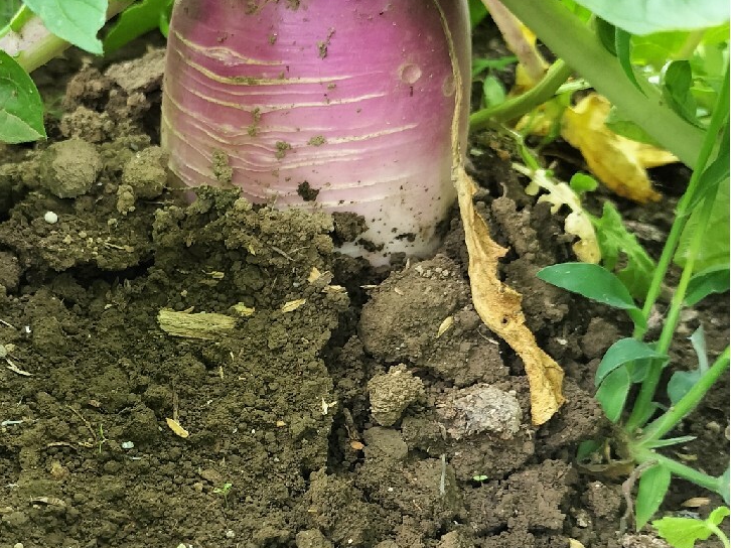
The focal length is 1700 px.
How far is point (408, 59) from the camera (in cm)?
54.8
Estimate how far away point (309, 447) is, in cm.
51.1
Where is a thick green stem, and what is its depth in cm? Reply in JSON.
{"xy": [582, 51], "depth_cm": 53.6}
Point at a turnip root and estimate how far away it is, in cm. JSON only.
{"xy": [318, 91], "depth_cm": 54.7}
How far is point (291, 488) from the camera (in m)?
0.508
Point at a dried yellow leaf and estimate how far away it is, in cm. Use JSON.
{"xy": [505, 306], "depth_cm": 53.1}
